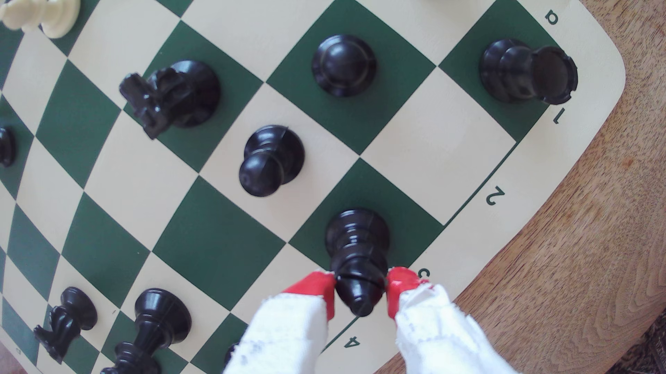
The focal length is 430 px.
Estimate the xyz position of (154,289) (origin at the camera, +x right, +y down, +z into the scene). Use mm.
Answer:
(-75, 36, 145)

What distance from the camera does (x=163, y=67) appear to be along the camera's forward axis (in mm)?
122

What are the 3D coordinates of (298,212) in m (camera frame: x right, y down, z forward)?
(-0.016, 0.005, 0.137)

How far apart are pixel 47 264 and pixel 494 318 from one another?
0.195m

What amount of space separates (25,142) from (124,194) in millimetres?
62

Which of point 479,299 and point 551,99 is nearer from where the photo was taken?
point 551,99

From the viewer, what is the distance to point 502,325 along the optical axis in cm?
15.3

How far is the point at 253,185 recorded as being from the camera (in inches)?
4.09

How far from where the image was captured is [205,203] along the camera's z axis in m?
0.136

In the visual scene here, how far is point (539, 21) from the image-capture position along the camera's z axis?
0.118 metres

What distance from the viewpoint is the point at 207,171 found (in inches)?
5.22

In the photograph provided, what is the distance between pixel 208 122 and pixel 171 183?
0.083 feet

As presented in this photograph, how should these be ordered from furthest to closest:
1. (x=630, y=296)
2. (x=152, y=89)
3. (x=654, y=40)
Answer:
(x=630, y=296)
(x=654, y=40)
(x=152, y=89)

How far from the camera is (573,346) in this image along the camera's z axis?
0.522 feet

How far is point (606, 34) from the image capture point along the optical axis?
116 millimetres

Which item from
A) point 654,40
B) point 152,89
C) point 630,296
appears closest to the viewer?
point 152,89

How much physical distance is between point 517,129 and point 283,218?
8.2cm

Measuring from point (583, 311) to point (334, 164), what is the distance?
0.406 ft

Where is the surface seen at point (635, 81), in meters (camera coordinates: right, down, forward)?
(0.111, -0.045, 0.123)

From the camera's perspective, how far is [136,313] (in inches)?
5.55

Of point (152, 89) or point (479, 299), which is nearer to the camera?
point (152, 89)

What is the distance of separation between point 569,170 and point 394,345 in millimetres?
91
